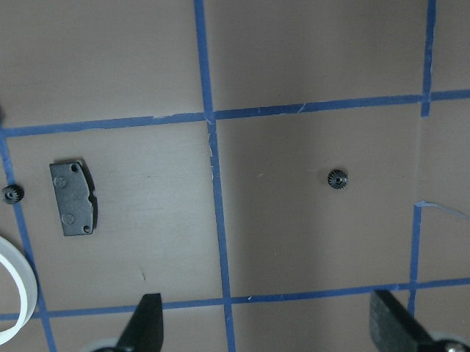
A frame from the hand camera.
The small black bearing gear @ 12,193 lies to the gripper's left.
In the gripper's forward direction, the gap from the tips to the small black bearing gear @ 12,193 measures 23.7 cm.
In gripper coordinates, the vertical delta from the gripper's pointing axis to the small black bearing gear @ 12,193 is 1.1 cm up.
